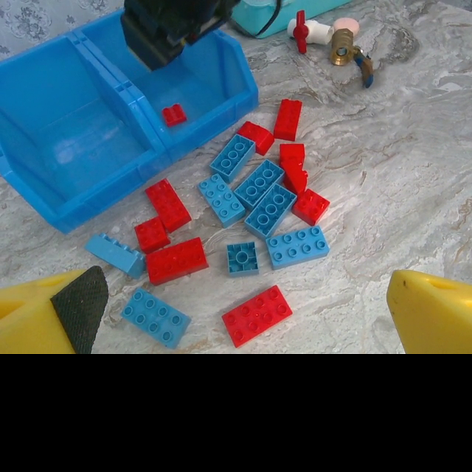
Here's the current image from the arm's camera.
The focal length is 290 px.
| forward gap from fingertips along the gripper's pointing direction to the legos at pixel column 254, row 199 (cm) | 24.0 |
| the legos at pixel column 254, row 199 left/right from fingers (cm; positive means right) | 1.4 |
